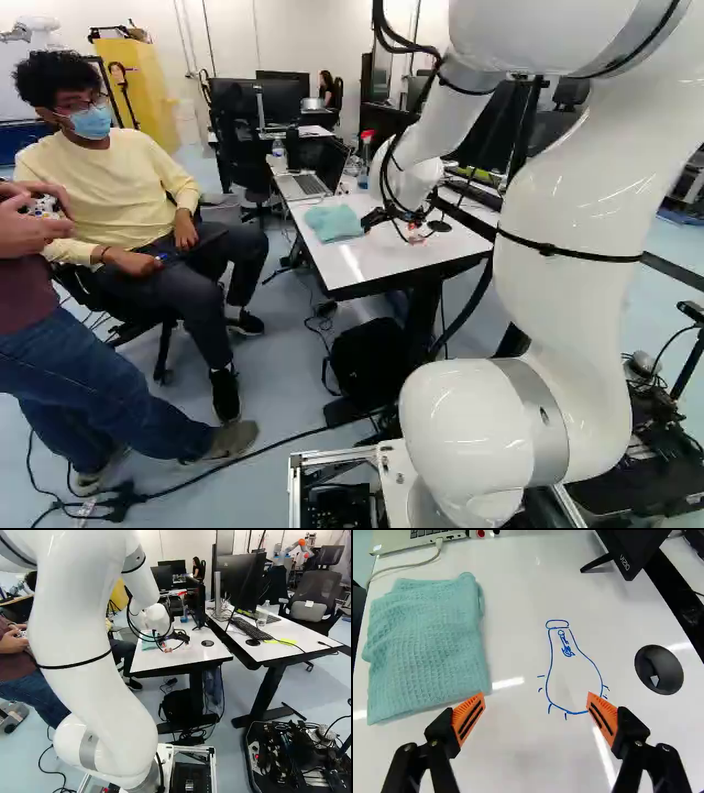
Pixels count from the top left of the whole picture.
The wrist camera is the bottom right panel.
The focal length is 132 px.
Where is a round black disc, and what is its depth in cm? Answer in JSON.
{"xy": [659, 670], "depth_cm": 22.2}
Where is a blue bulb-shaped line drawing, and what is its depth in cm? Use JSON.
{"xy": [552, 658], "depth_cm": 22.3}
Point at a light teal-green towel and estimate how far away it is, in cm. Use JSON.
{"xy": [426, 645], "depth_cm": 19.3}
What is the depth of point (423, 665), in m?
0.187
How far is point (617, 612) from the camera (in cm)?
25.8
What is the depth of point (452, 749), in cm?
11.2
